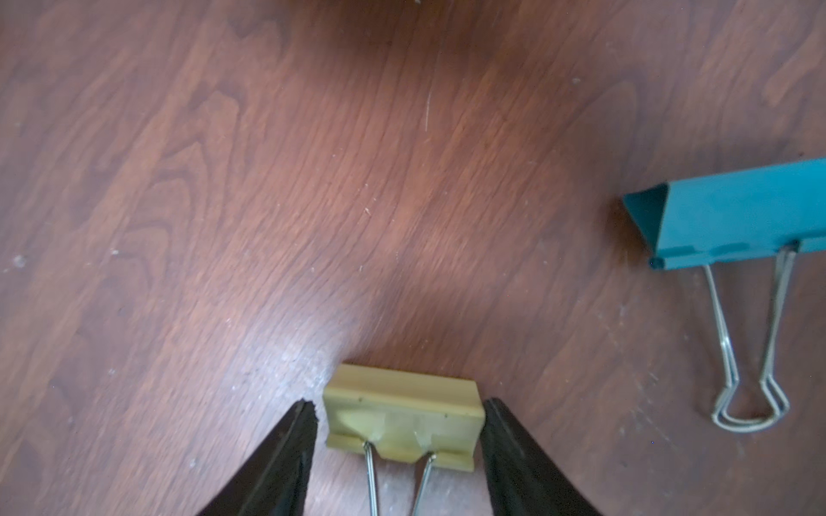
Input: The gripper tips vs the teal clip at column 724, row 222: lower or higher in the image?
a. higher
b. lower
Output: b
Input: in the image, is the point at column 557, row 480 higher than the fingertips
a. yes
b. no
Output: b
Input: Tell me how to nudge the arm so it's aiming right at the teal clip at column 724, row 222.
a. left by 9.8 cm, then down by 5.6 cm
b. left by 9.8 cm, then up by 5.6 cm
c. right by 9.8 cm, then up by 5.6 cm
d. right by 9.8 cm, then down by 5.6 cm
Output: c
